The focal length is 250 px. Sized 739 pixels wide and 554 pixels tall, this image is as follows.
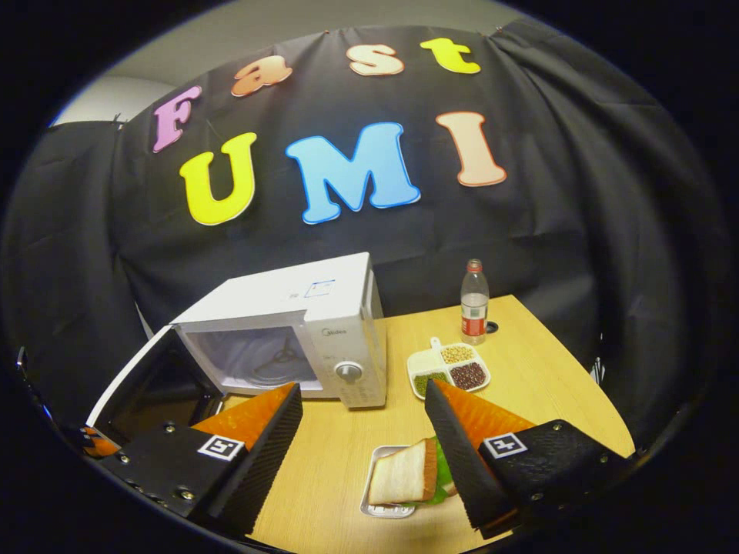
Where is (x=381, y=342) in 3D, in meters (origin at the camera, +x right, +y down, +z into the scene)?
(0.024, 0.149, 0.478)

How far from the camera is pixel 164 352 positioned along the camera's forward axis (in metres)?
0.332

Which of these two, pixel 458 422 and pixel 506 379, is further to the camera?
pixel 506 379

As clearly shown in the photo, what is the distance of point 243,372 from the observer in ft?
1.644

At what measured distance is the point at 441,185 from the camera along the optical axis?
0.650 meters

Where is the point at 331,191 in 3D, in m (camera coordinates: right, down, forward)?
(-0.108, -0.279, 0.670)

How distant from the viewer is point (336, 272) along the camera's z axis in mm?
511

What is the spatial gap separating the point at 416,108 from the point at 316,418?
3.122 ft

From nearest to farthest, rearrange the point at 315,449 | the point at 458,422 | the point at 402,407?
the point at 458,422 < the point at 315,449 < the point at 402,407

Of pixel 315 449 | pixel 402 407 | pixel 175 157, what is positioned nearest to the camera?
pixel 315 449

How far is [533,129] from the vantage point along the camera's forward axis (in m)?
0.543

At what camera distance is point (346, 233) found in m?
0.699

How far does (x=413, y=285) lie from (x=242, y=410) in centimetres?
66.2

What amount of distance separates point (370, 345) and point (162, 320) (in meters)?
0.858

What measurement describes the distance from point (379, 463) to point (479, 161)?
0.849 meters

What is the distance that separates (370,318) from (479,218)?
502mm

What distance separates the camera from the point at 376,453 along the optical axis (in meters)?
0.295

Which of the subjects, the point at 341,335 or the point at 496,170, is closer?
the point at 341,335

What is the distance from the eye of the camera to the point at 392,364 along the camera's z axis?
52.0cm

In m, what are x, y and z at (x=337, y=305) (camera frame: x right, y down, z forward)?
(-0.046, 0.046, 0.350)

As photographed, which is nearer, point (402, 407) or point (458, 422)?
point (458, 422)

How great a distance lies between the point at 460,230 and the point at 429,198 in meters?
0.139

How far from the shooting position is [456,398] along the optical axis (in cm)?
11.3
